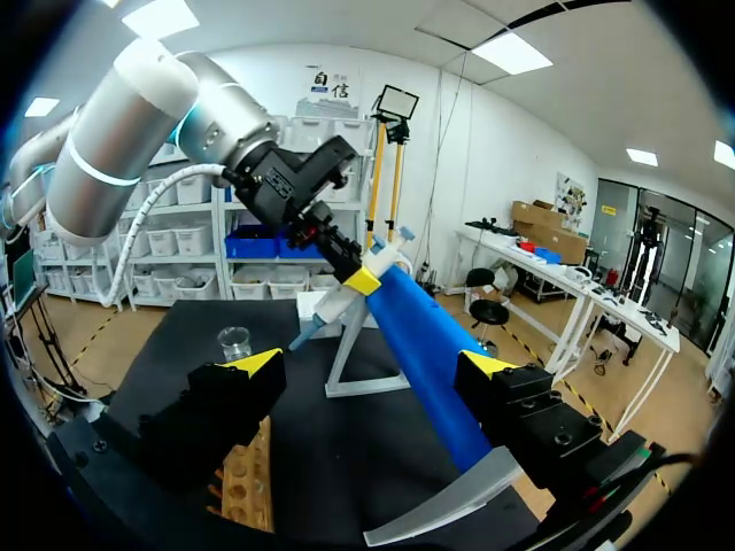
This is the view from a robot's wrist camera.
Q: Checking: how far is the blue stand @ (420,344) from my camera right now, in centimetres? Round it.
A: 19
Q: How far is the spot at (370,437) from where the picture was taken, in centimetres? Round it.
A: 32
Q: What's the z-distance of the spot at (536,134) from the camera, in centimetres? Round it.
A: 259
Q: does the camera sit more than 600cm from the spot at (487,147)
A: No
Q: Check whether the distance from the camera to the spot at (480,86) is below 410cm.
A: Yes
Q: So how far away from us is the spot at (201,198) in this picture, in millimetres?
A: 1478
